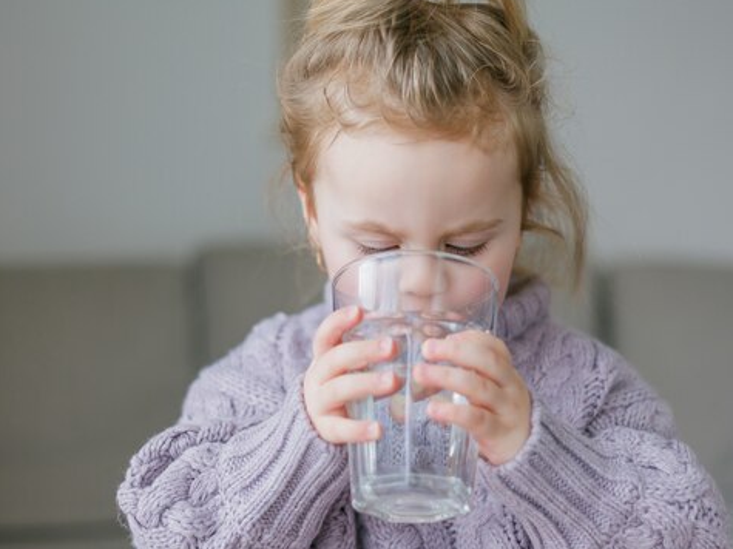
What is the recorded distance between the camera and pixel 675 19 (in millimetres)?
2305

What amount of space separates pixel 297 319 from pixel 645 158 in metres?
1.22

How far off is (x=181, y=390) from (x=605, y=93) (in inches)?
37.9

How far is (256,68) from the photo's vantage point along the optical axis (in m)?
2.15

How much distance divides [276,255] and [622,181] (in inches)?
27.3

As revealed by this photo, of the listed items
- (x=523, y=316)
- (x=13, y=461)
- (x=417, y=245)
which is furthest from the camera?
(x=13, y=461)

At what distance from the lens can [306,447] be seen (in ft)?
3.13

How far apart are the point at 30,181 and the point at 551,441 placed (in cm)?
129

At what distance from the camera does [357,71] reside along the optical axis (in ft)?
3.57

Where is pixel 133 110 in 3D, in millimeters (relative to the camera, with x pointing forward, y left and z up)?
(2075, 379, 267)

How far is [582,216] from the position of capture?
1293 millimetres

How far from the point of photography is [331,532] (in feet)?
3.55

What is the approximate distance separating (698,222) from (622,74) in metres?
0.30

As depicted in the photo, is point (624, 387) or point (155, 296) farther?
point (155, 296)

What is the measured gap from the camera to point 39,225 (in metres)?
2.00

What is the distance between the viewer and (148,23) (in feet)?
6.86

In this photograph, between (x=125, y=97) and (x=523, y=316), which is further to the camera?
(x=125, y=97)

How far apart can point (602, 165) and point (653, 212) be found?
0.12 meters

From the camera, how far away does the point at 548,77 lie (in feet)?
3.91

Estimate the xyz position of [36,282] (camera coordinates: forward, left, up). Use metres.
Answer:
(1.89, 0.49, -0.01)

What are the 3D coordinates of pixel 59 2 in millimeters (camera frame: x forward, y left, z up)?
(2034, 489, 433)

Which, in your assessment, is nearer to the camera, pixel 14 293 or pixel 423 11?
pixel 423 11

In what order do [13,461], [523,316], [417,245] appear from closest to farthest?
1. [417,245]
2. [523,316]
3. [13,461]
